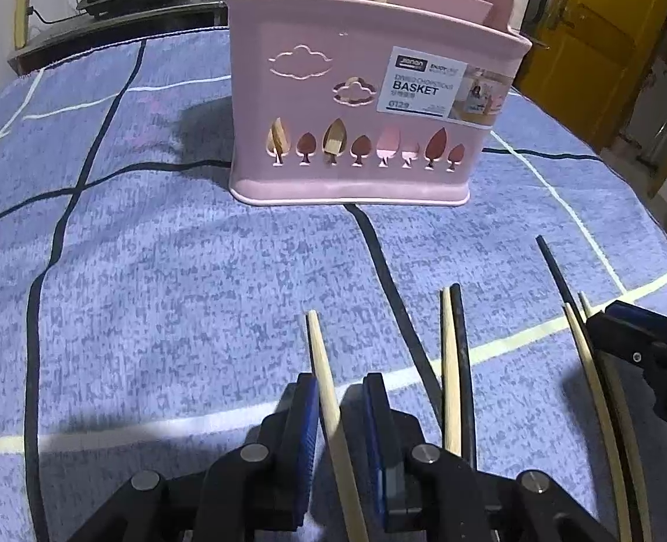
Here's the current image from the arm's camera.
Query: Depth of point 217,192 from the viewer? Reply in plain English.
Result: Looks like 185 mm.
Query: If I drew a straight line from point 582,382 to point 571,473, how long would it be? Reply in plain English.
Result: About 48 mm.
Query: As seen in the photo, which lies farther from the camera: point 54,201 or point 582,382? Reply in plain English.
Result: I think point 54,201.
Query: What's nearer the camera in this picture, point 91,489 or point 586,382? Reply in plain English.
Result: Point 91,489 is closest.
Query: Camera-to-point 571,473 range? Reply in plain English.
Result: Somewhere near 109 mm.
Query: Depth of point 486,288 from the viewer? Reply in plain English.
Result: 167 mm or so.
